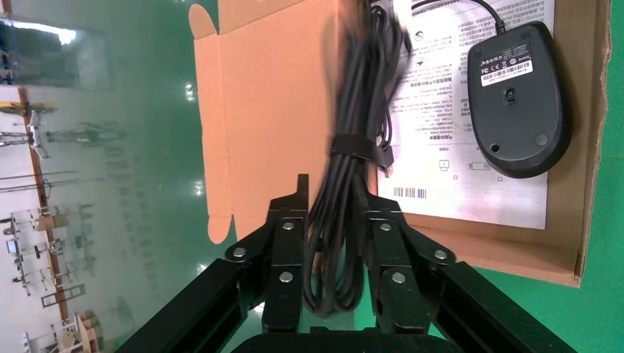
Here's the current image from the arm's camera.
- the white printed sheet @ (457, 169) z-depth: 274 millimetres.
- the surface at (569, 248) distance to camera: 228 millimetres.
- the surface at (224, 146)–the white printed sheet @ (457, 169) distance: 276 millimetres.
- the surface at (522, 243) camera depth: 249 millimetres.
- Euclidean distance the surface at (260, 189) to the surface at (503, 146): 253 millimetres.
